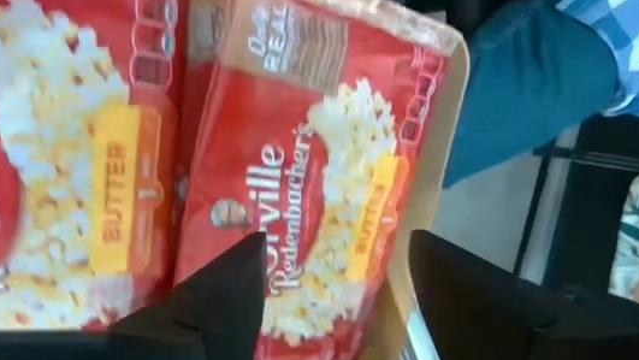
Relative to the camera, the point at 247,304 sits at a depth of 8 centimeters.
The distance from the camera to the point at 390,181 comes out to 19 centimeters.
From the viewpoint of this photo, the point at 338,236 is 18 centimeters away.
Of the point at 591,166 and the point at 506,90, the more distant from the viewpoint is the point at 591,166.
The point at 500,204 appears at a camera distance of 168 centimeters.
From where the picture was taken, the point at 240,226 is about 15 centimeters away.
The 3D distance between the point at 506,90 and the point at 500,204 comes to 132 centimeters.
